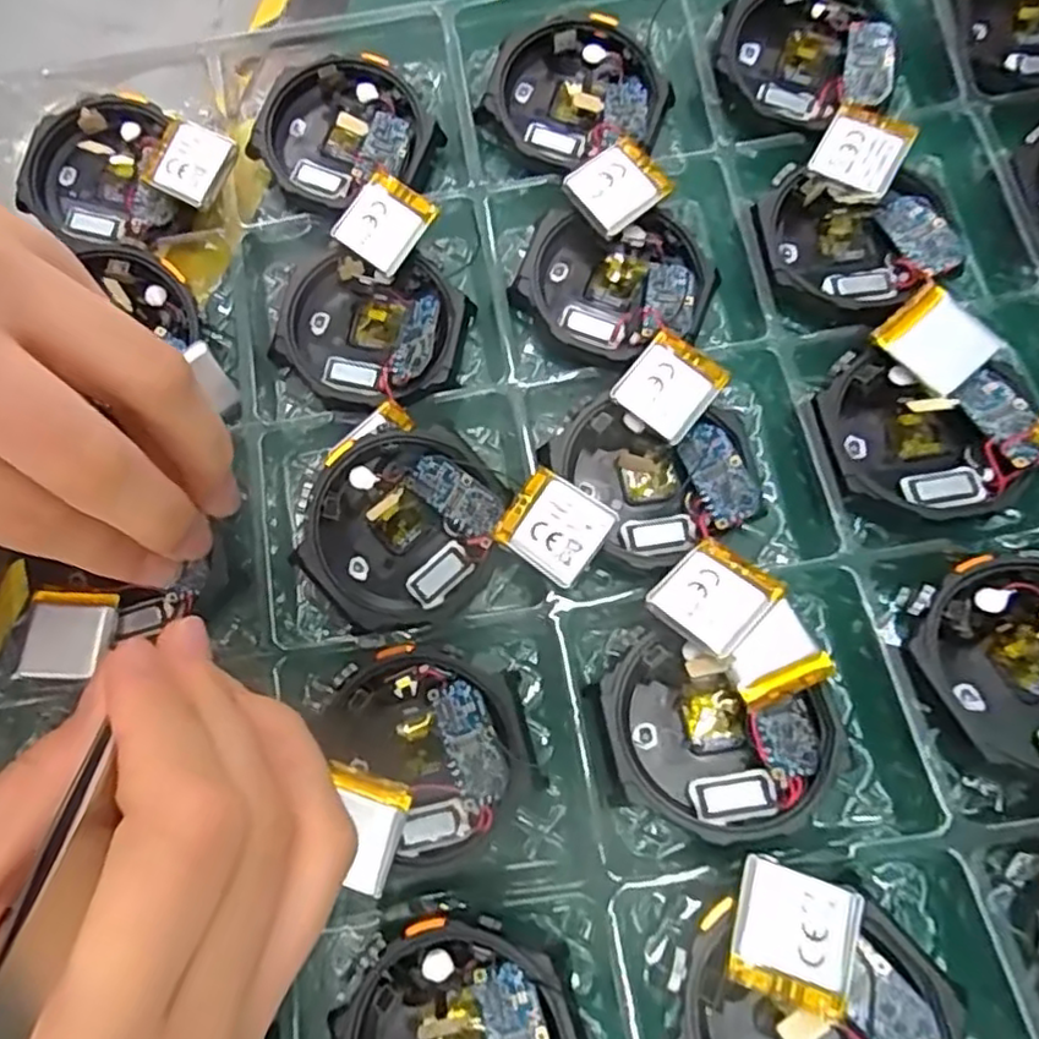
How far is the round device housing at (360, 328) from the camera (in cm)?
20.9
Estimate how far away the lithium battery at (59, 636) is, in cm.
18.4
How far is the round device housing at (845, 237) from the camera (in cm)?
20.5
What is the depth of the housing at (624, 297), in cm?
20.7
